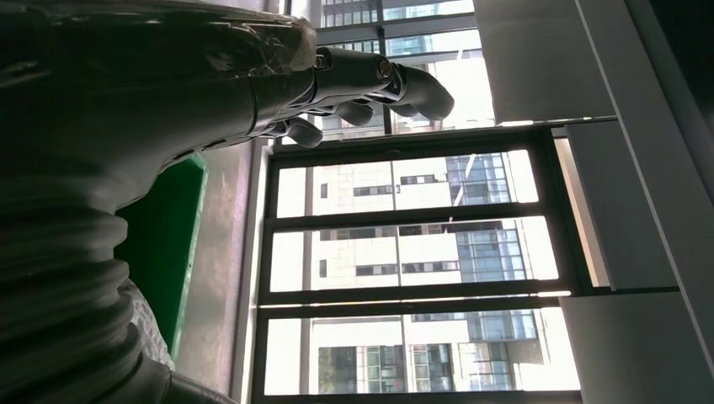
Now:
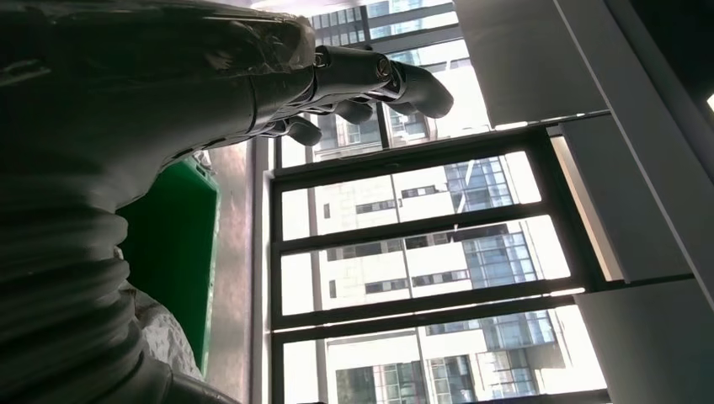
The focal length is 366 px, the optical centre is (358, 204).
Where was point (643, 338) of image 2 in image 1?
[622, 345]
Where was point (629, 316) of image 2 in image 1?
[611, 323]
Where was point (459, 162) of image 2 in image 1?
[460, 155]
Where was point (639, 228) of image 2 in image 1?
[632, 237]
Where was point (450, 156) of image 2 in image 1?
[452, 148]
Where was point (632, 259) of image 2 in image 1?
[621, 268]
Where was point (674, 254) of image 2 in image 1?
[662, 266]
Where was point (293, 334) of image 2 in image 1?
[279, 311]
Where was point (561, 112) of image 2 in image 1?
[567, 114]
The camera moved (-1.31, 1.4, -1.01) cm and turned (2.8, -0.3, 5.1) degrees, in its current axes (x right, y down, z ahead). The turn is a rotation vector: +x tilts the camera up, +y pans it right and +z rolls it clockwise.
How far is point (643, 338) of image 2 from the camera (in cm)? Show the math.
Same point in image 1: (622, 345)
Lens distortion: small
Without the rotation = (622, 345) rotated by (-2.8, 0.3, -5.1) degrees = (643, 342)
Parallax in y = 342 - 338 = 4 px, too small to triangulate
Depth: about 180.1 cm
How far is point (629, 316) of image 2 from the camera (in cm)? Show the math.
Same point in image 1: (611, 323)
Lens distortion: small
Without the rotation = (611, 323) rotated by (-2.8, 0.3, -5.1) degrees = (628, 320)
Parallax in y = 320 - 316 = 4 px, too small to triangulate
Depth: about 186.7 cm
